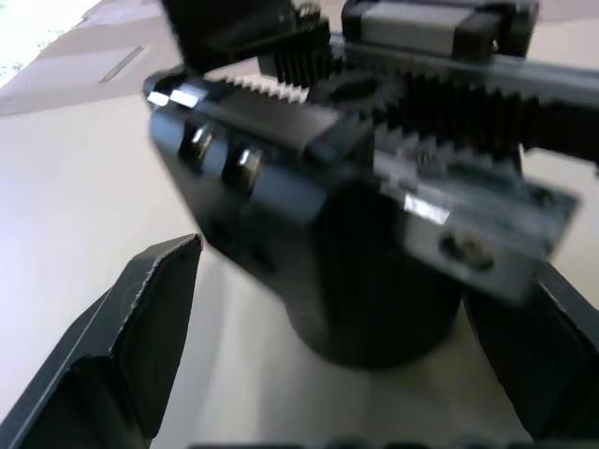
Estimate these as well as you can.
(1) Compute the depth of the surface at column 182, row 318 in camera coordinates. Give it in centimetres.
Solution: The surface at column 182, row 318 sits about 8.2 cm away.
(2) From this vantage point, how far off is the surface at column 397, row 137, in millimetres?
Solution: Around 63 mm.
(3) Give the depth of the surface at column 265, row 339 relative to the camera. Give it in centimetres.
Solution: I'd estimate 10.4 cm.
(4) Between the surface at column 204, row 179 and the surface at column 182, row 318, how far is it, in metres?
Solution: Roughly 0.034 m in a straight line.
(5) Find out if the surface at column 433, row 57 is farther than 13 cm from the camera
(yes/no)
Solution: No.
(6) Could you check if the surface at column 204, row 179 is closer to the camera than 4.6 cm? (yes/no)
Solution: No.
